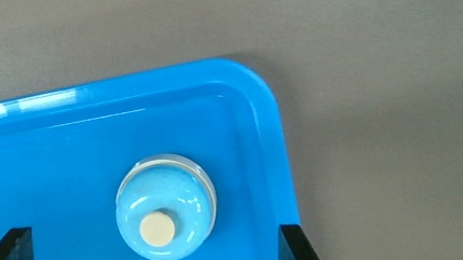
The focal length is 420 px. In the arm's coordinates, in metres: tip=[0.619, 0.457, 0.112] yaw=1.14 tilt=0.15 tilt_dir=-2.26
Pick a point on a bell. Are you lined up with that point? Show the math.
Bell: pixel (164, 207)
Spot straight below the gripper: (185, 168)
Error right in the image ~ -0.010 m
Error up in the image ~ -0.018 m
Image right, in the arm's axes = (cos(yaw), sin(yaw)) = (cos(1.14), sin(1.14)) = (0.418, 0.909)
Image up, in the arm's axes = (-sin(yaw), cos(yaw)) = (-0.909, 0.418)
Move = error right * image right + error up * image up = -0.010 * (0.418, 0.909) + (-0.018) * (-0.909, 0.418) = (0.012, -0.017) m
New position = tip + move = (0.619, 0.457) + (0.012, -0.017) = (0.631, 0.440) m
Distance to move = sqrt(0.012**2 + (-0.017)**2) = 0.021 m
Lined up (within 0.02 m)? 0.021 >= 0.02, so no
